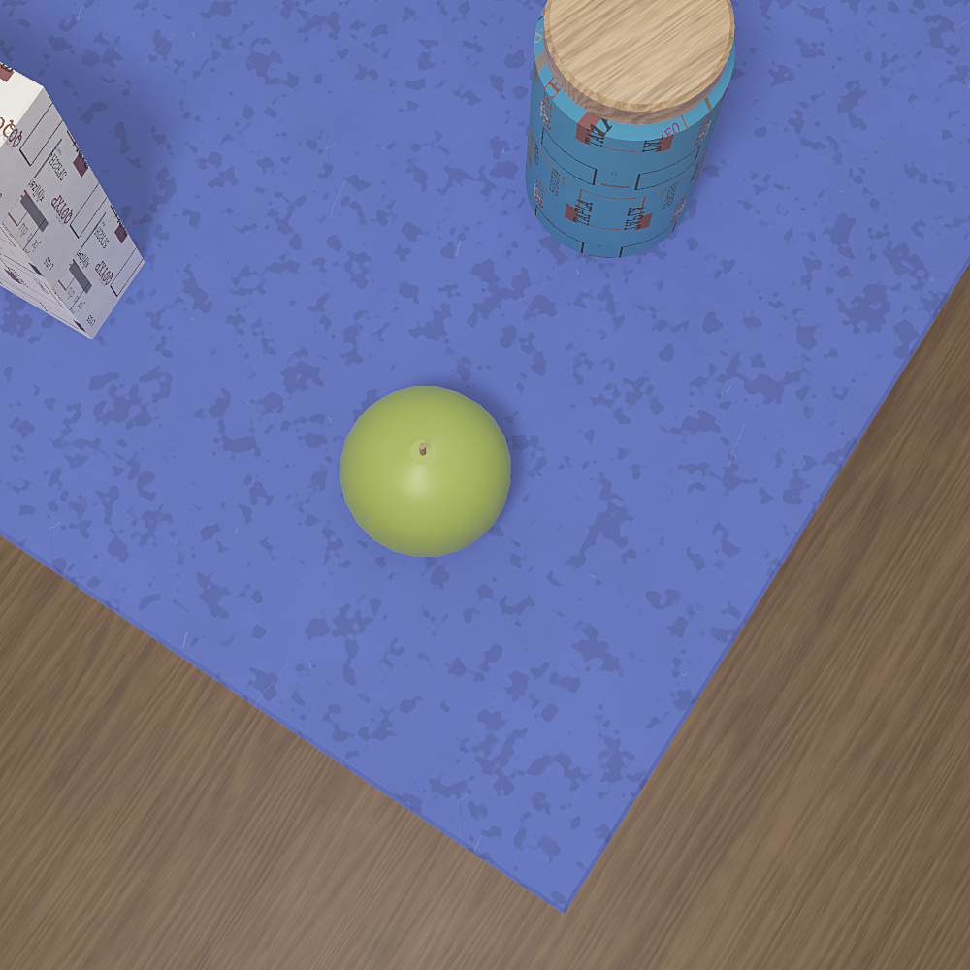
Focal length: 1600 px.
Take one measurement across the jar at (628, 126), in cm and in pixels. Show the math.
True size ≈ 7.4 cm
Edges: (528, 119), (712, 132)
Apparent size = √((712 - 528)² + (132 - 119)²) = 184 px
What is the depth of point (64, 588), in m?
1.59
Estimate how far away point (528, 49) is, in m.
0.74
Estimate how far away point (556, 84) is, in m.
0.59
